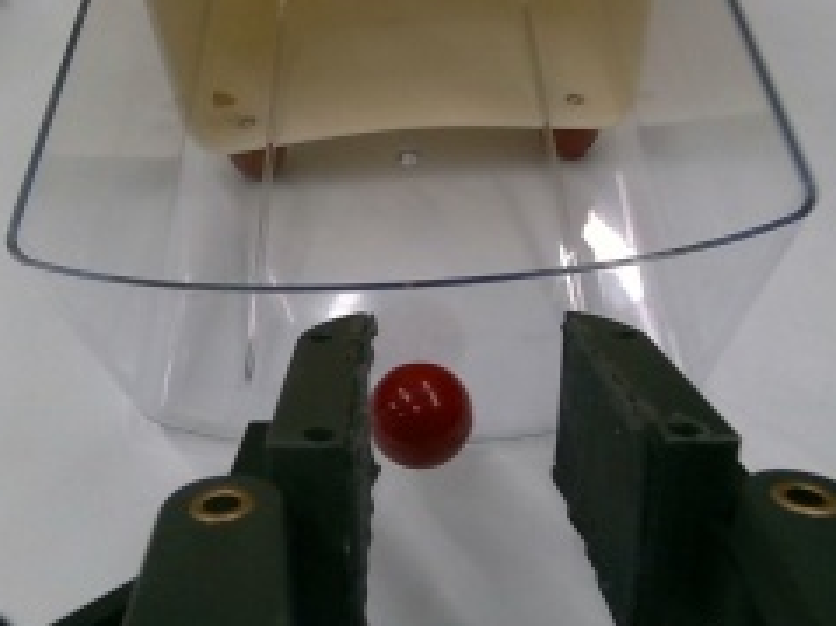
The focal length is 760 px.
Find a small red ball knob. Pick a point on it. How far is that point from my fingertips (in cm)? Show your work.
Where the fingertips would meet: at (461, 365), depth ~ 11.2 cm
Small red ball knob: at (421, 417), depth ~ 11.8 cm
Forward = object depth - fingertip depth = 11.8 - 11.2 = 0.6 cm
Right of the fingertips ~ -0.6 cm
Down from the fingertips ~ 0.8 cm
Distance = sqrt(forward**2 + right**2 + down**2) = sqrt(0.6**2 + (-0.6)**2 + 0.8**2) = 1.2 cm
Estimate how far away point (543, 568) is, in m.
0.136
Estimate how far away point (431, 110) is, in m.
0.217
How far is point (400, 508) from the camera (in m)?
0.147
